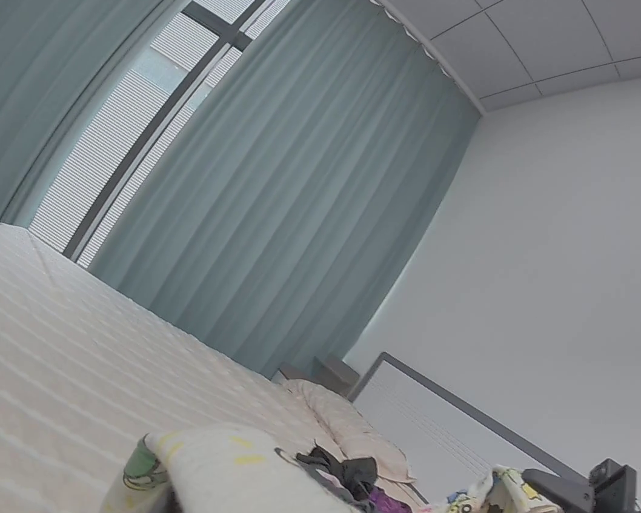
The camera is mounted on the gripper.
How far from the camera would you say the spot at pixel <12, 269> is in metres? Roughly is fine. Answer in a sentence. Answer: The spot at pixel <12, 269> sits 0.6 m from the camera.
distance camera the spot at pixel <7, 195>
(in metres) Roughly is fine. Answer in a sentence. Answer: The spot at pixel <7, 195> sits 1.1 m from the camera.
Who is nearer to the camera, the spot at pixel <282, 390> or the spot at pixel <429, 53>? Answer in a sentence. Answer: In the comparison between the spot at pixel <282, 390> and the spot at pixel <429, 53>, the closer to the camera is the spot at pixel <282, 390>.
